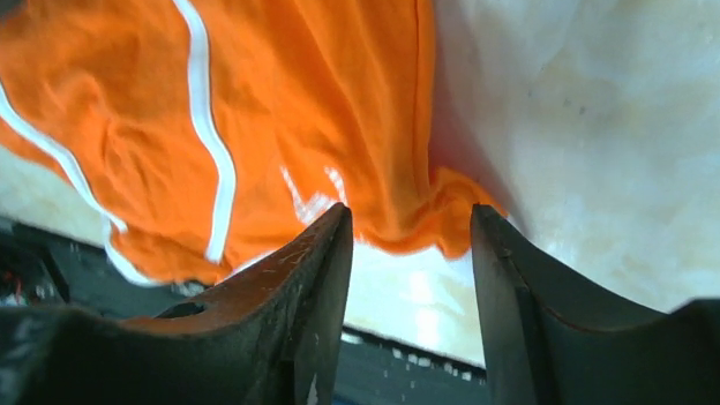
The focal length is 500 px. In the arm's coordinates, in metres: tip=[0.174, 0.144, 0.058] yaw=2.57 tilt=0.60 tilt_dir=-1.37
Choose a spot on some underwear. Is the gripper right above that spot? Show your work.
Underwear: pixel (204, 70)
Spot straight below the gripper: (472, 145)
Gap right in the image ≈ -0.117 m
Gap up in the image ≈ 0.017 m
Image right, in the arm's axes = (cos(yaw), sin(yaw)) = (cos(2.57), sin(2.57)) = (-0.841, 0.541)
Image up, in the arm's axes = (-sin(yaw), cos(yaw)) = (-0.541, -0.841)
Move = gap right × image right + gap up × image up = -0.117 × (-0.841, 0.541) + 0.017 × (-0.541, -0.841) = (0.089, -0.078) m
Target = tip + move = (0.174, 0.144) + (0.089, -0.078) = (0.263, 0.066) m
Length of the move = √(0.089² + (-0.078)²) = 0.118 m
Lined up (within 0.02 m)? 0.118 ≥ 0.02, so no
